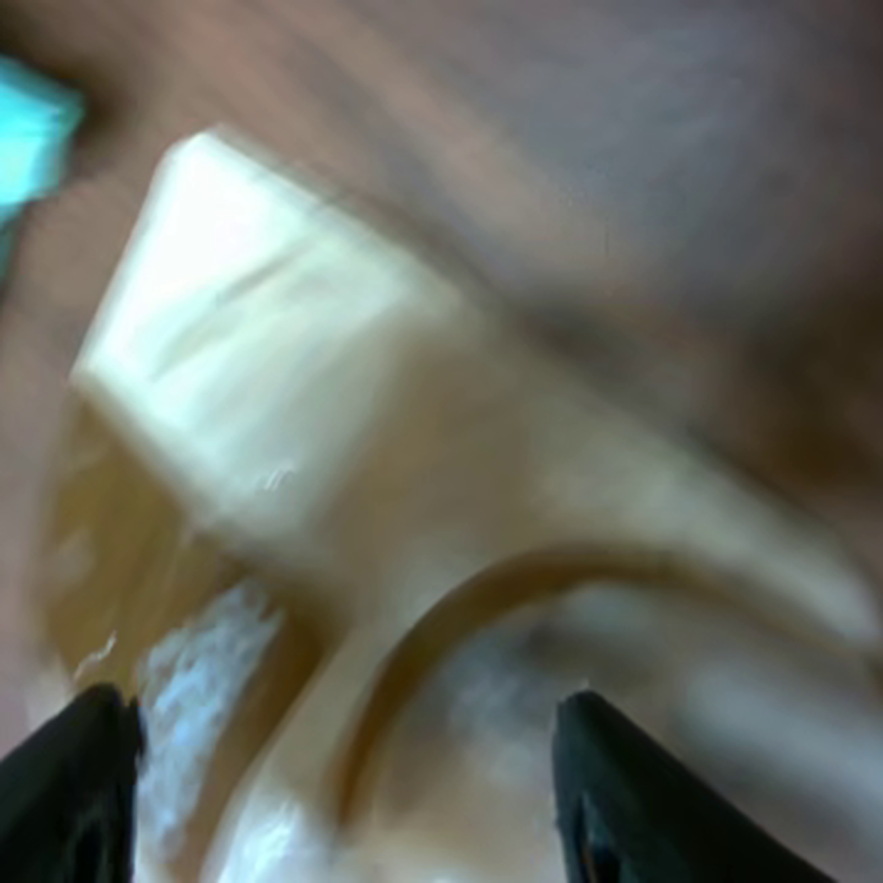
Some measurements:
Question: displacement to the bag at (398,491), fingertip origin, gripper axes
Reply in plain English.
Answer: The end effector reaches the bag at (398,491) with its fingertips after moving 0.5 cm right, 1.5 cm up and 3.2 cm forward.

